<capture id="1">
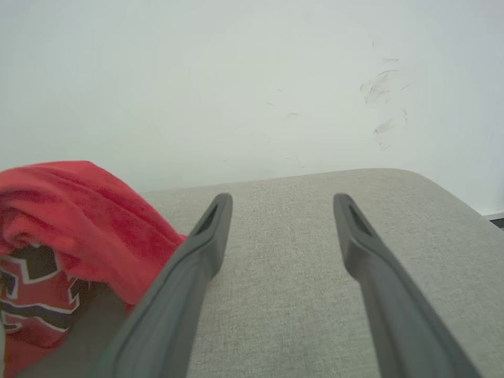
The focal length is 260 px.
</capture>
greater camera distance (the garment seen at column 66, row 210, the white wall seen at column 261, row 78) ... the white wall
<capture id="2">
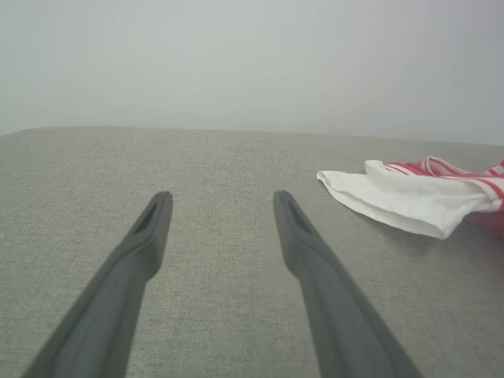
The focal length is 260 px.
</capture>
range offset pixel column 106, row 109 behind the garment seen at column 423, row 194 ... 12 inches
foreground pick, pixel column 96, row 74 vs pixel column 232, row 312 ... pixel column 232, row 312
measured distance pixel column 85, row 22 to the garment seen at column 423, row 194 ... 24 inches
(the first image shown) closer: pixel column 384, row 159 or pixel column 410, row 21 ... pixel column 410, row 21
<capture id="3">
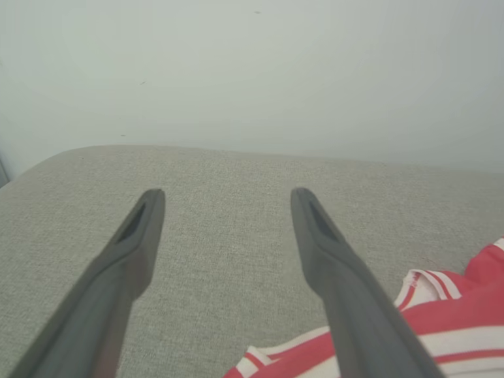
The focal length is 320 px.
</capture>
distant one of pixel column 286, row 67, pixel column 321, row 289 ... pixel column 286, row 67
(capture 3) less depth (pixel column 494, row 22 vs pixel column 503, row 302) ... pixel column 503, row 302
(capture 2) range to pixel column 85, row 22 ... 18 inches
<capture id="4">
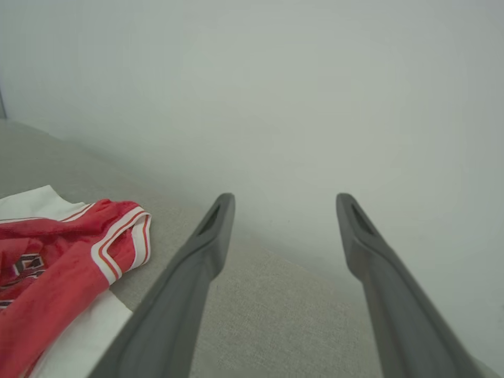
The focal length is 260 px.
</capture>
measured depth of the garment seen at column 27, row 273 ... 11 inches
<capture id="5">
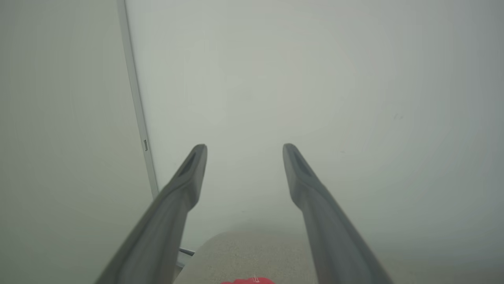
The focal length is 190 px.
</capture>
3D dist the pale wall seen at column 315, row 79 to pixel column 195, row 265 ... 19 inches
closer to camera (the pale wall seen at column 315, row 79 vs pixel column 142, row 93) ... the pale wall seen at column 315, row 79
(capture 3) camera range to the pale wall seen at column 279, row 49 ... 20 inches
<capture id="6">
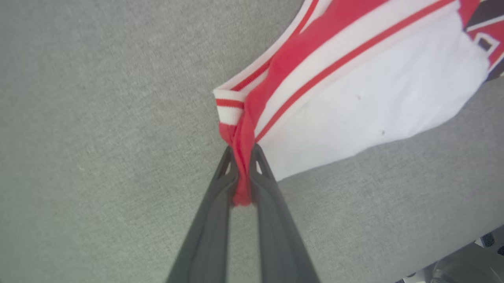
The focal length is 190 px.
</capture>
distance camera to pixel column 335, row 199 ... 6 inches
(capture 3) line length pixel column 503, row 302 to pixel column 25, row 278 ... 12 inches
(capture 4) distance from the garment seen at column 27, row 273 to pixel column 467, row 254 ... 24 inches
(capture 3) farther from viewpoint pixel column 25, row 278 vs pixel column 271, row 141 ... pixel column 271, row 141
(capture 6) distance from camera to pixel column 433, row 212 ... 6 inches
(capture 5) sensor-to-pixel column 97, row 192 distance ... 20 inches
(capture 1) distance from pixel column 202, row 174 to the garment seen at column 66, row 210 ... 18 inches
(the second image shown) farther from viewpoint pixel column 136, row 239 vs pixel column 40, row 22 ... pixel column 40, row 22
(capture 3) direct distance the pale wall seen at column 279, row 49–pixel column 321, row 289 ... 19 inches
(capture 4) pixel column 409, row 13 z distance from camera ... 12 inches
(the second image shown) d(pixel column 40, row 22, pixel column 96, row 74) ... 5 inches
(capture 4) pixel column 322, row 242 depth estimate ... 20 inches
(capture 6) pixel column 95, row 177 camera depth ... 6 inches
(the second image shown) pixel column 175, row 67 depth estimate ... 20 inches
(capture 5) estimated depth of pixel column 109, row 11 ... 21 inches
